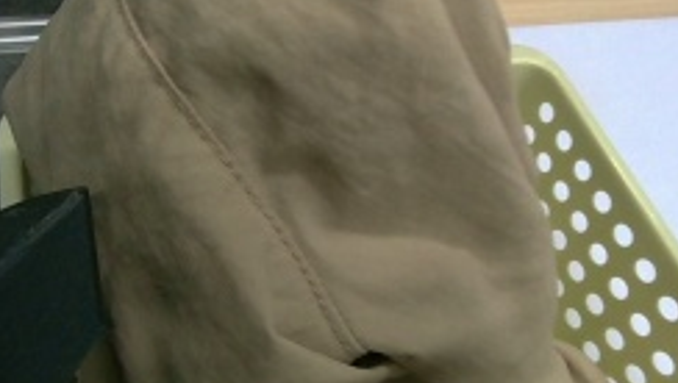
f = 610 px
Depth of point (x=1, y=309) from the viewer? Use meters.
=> About 0.066 m.
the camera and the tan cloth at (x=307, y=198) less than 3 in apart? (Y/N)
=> N
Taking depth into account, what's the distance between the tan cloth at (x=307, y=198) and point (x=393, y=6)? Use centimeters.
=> roughly 3.5 cm
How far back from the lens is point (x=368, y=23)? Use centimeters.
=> That's 9.4 cm.
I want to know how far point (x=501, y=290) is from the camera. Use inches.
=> 5.0 in from the camera.
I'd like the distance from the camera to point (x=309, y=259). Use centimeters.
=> I'd estimate 10.4 cm.
